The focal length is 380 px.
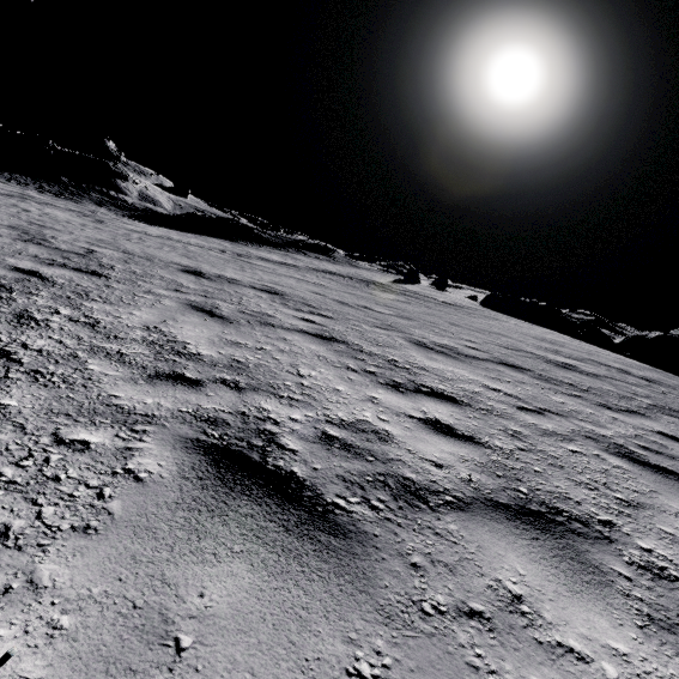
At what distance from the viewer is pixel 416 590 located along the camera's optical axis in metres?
1.57

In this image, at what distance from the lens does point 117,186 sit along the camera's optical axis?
1949 inches

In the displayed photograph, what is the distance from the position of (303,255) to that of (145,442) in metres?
33.8

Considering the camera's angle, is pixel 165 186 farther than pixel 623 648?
Yes

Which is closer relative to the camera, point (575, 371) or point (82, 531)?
point (82, 531)

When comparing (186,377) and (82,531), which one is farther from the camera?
(186,377)

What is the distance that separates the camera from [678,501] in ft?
10.3

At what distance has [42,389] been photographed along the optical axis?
8.00ft

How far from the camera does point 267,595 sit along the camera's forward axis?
140 centimetres

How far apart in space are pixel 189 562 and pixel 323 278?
1808cm

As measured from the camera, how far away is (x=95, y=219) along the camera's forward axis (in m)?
19.9

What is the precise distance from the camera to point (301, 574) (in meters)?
1.52

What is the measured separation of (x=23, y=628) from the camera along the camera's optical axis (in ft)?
3.67

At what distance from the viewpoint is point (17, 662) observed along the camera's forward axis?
1034mm

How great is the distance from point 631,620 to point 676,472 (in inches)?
120

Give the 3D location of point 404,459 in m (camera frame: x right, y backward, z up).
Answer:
(0.46, -2.69, -0.85)

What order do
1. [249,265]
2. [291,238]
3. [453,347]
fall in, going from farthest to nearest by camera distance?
1. [291,238]
2. [249,265]
3. [453,347]

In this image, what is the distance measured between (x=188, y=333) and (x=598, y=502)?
13.7 feet

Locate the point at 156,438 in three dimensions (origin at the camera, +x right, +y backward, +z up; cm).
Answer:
(-104, -221, -57)

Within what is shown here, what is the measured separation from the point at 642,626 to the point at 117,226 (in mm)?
22210

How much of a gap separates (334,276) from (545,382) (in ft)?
54.1

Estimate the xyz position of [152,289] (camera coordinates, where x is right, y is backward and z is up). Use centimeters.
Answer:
(-304, -637, 82)

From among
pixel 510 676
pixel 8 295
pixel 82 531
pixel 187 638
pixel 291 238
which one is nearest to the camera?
pixel 187 638
